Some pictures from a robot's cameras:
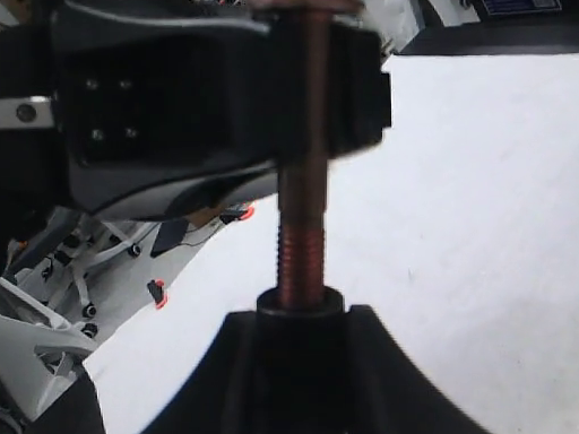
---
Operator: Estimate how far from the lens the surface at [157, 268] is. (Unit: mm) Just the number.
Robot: 2519
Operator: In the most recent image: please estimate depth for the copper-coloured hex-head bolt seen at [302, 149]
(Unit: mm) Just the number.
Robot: 99
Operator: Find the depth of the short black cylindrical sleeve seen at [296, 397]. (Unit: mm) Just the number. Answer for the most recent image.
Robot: 103
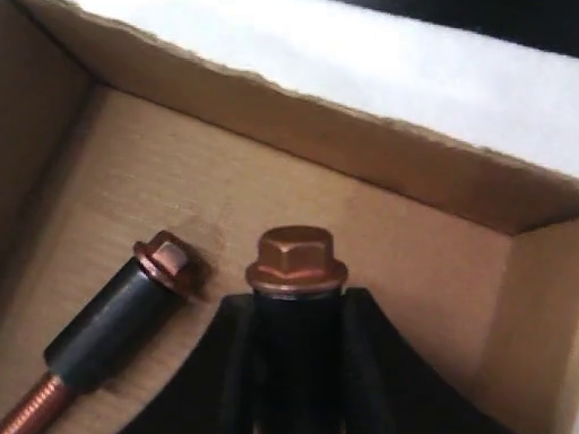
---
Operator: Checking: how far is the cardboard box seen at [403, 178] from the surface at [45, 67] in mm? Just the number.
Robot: 107
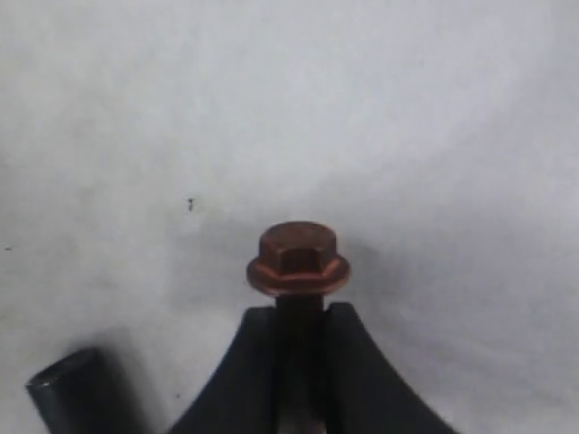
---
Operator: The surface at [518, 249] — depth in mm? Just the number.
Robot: 154
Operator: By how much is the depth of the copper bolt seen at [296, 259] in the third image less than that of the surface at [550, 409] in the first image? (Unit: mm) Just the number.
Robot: 229
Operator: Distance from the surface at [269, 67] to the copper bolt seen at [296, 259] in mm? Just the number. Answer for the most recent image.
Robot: 71
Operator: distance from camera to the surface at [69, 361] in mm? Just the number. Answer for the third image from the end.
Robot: 1198
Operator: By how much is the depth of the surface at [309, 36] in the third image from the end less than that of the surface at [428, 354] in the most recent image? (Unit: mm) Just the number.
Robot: 67
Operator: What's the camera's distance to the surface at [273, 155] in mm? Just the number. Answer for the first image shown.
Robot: 103
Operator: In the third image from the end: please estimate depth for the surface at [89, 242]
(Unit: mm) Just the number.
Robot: 3158
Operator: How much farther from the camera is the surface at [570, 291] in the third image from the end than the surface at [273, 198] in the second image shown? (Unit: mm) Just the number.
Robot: 204
